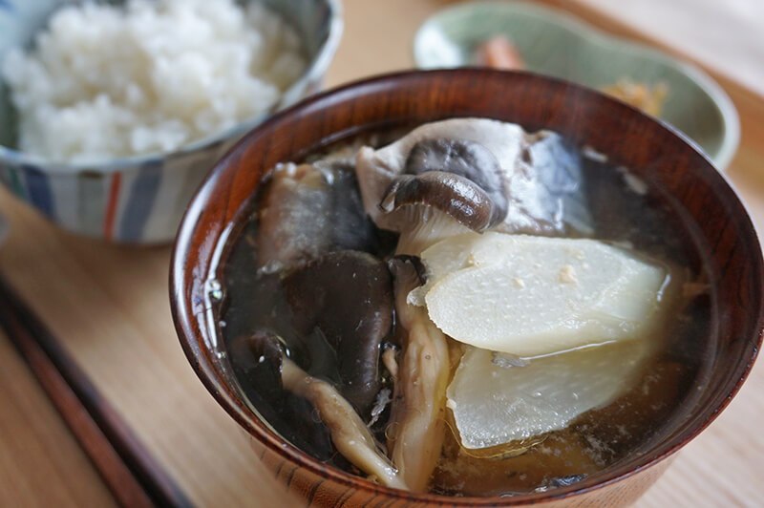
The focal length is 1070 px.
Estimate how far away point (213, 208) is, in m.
0.227
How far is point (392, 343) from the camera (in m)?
0.211
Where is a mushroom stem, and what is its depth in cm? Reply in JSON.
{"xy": [416, 387], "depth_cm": 20.5}
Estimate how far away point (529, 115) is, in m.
0.247
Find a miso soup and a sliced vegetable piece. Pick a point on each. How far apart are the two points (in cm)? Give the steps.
Miso soup: at (465, 309), depth ≈ 20.4 cm
Sliced vegetable piece: at (542, 292), depth ≈ 20.7 cm
Difference across the image ≈ 1.6 cm
Depth difference = 20.7 − 20.4 = 0.3 cm
Total distance = √(difference across the image² + depth difference²) = √(1.6² + 0.3²) = 1.6 cm
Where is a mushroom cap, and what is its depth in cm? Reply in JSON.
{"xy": [347, 315], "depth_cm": 21.1}
